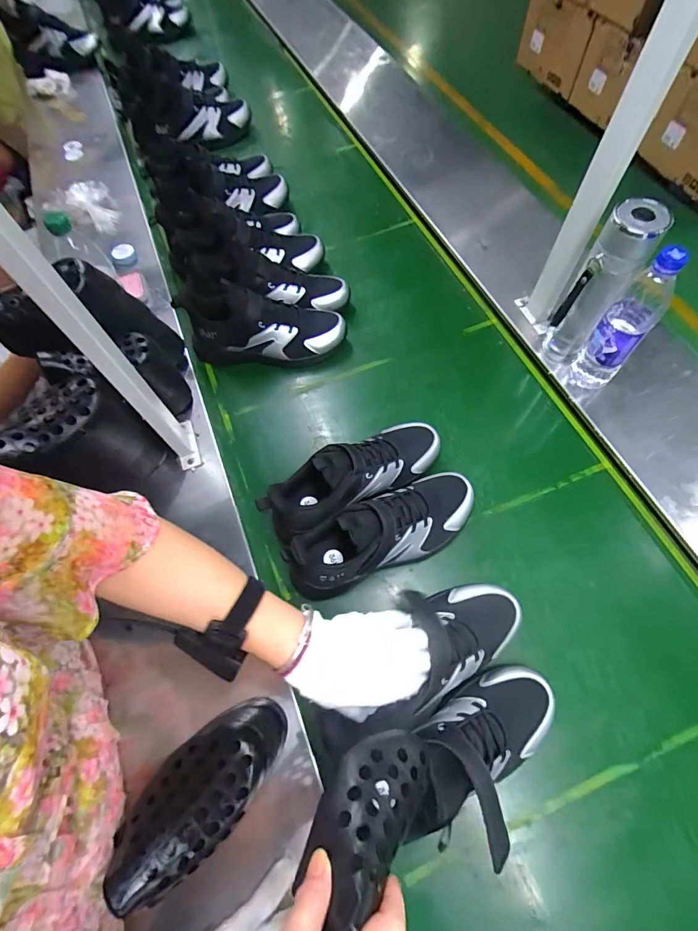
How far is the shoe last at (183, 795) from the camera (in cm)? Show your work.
Edges: (270, 698), (115, 917)
Physical size across the line of sight ≈ 26.0 cm
Size in the image = √((270 − 115)² + (917 − 698)²) = 268 px
Focal length ≈ 400 px
Depth = focal length × physical size / size in the image = 400 × 26.0 / 268 = 38.8 cm
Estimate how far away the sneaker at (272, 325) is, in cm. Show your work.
Edges: (187, 317), (346, 332)
Physical size across the line of sight ≈ 27.9 cm
Size in the image = √((346 − 187)² + (332 − 317)²) = 160 px
Depth = focal length × physical size / size in the image = 400 × 27.9 / 160 = 69.8 cm
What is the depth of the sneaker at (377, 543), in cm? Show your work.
Edges: (288, 573), (474, 494)
Physical size across the line of sight ≈ 28.2 cm
Size in the image = √((474 − 288)² + (573 − 494)²) = 202 px
Depth = focal length × physical size / size in the image = 400 × 28.2 / 202 = 55.8 cm
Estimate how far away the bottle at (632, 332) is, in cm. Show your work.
Edges: (685, 249), (570, 393)
Physical size across the line of sight ≈ 27.2 cm
Size in the image = √((685 − 570)² + (393 − 249)²) = 184 px
Depth = focal length × physical size / size in the image = 400 × 27.2 / 184 = 59.1 cm
